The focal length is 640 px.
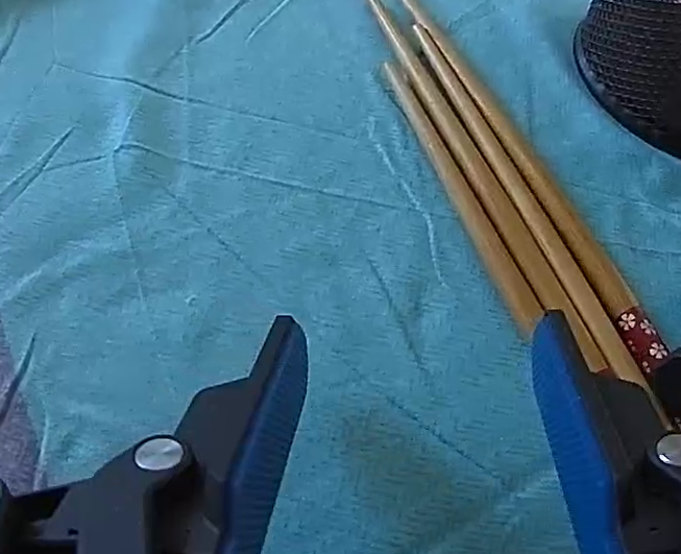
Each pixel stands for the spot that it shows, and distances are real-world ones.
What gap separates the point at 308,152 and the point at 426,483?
86mm

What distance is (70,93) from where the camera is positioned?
167 mm

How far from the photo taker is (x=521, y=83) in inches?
7.00

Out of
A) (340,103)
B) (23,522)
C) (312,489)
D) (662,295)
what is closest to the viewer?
(23,522)

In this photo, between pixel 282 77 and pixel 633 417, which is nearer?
pixel 633 417

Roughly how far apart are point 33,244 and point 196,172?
0.045 metres

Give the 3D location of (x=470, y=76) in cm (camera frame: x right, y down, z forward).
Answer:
(3.7, -5.7, 17.5)

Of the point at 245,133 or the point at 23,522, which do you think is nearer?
the point at 23,522

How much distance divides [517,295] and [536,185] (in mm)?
33

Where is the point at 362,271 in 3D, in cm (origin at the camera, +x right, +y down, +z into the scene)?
(0.5, -0.1, 14.5)

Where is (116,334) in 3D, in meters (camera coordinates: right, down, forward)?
(-0.049, 0.014, 0.133)

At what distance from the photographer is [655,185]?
0.162 m

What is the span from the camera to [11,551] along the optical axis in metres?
0.068

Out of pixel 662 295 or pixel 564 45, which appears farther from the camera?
pixel 564 45

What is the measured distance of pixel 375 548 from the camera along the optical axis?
0.115 meters

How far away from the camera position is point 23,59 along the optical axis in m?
0.172

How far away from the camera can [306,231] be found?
14.9 cm

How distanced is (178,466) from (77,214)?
0.089m

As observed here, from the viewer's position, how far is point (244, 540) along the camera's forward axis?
77 millimetres

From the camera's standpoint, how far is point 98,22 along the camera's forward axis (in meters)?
0.181

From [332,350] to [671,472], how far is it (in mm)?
79

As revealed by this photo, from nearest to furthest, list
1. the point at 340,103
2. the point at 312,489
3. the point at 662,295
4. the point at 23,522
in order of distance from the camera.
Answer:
1. the point at 23,522
2. the point at 312,489
3. the point at 662,295
4. the point at 340,103

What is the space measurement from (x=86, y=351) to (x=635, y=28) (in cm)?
16.3
